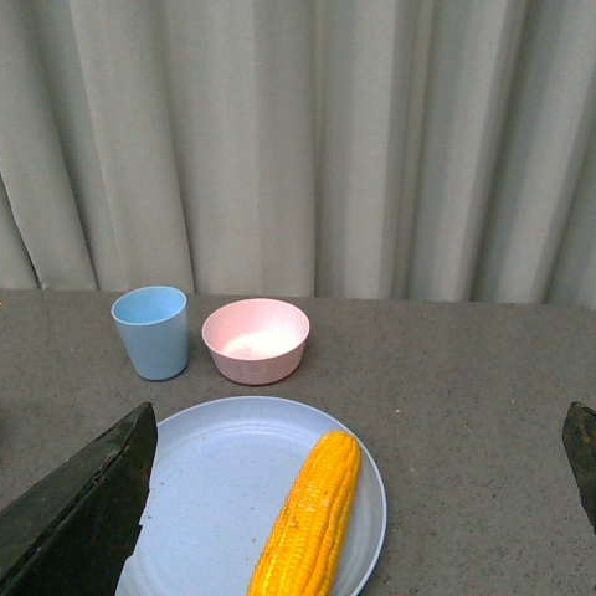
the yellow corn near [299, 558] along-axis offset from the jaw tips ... 0.12 m.
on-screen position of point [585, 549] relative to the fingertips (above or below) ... Below.
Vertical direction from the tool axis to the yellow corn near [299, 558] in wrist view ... Down.
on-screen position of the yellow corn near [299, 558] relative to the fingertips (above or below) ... Below.
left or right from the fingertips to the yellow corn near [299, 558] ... Left.
